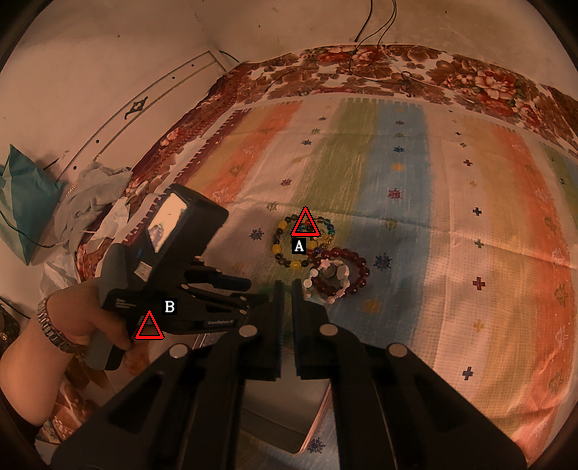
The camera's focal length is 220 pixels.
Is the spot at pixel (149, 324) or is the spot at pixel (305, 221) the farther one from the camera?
spot at pixel (305, 221)
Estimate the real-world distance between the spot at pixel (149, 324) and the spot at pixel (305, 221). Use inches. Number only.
10.0
